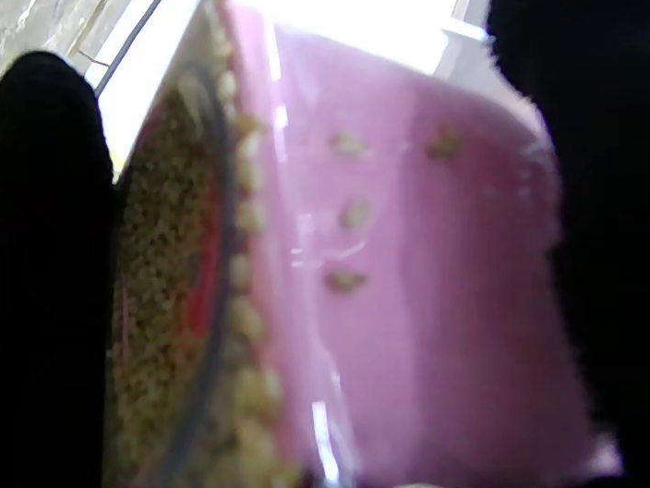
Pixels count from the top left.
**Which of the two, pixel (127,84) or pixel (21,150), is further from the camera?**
Pixel (127,84).

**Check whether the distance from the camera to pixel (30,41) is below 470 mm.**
Yes.

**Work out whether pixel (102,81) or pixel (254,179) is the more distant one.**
Pixel (102,81).

